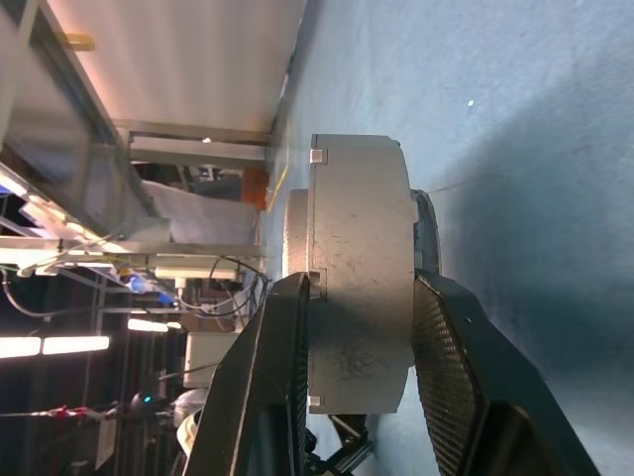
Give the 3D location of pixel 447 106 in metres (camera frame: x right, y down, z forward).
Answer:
(0.070, -0.068, 0.200)

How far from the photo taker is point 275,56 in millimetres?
763

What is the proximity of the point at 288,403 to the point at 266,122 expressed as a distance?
96.0 cm

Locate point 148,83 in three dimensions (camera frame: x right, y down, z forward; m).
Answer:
(-0.358, -0.338, 0.845)

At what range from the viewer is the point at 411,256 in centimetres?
9.1

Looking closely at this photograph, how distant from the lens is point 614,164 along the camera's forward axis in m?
0.106

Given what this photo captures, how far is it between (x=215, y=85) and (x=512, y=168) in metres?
0.818

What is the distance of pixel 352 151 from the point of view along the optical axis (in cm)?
10.7

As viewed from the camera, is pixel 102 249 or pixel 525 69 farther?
pixel 102 249

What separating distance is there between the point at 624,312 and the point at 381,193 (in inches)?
2.79

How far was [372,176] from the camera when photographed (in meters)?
0.101

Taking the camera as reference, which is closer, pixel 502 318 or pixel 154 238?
pixel 502 318

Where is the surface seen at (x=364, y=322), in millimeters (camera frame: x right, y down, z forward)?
(12, 20, 92)

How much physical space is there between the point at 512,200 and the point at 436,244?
0.190ft

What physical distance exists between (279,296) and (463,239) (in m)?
0.123

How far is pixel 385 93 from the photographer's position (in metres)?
0.289

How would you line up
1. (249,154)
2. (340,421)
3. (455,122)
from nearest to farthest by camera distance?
(455,122)
(340,421)
(249,154)

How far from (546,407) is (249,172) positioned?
1043mm

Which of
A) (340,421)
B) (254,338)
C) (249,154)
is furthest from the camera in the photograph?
(249,154)

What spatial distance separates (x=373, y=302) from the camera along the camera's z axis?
0.091 m

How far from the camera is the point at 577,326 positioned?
11.3 cm

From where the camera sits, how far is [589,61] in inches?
4.59

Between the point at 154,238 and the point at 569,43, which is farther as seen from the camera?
the point at 154,238
